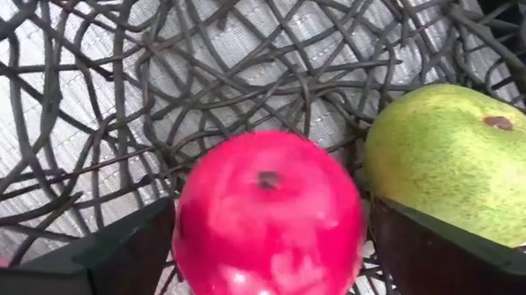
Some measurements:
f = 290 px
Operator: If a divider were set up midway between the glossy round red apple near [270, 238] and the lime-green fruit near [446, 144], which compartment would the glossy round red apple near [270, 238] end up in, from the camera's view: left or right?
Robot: Left
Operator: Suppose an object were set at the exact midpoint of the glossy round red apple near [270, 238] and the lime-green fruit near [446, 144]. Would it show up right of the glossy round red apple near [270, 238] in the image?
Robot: Yes
